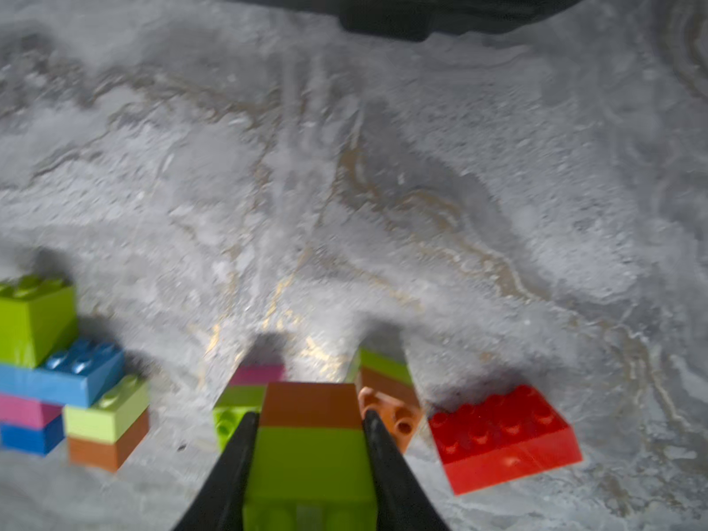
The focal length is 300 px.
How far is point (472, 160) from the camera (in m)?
0.151
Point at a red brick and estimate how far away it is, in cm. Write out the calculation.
Position in the image: (503, 436)
Edges: (440, 458), (564, 419)
Size in the image = √((564 - 440)² + (458 - 419)²) = 130 px
True size ≈ 6.3 cm
Distance from the camera = focal length · true size / size in the image = 300 · 6.3 / 130 = 14.5 cm
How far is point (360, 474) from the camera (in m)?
0.072
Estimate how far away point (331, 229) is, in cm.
16.6
